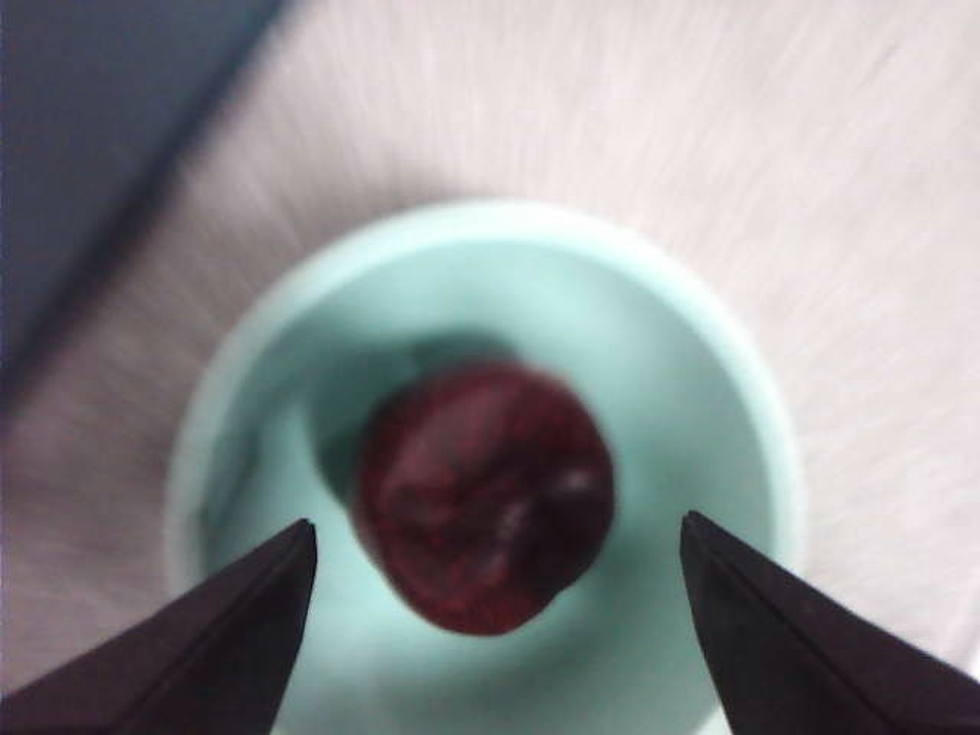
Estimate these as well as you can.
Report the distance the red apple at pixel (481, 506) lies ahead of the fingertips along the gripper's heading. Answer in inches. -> About 0.4 in.
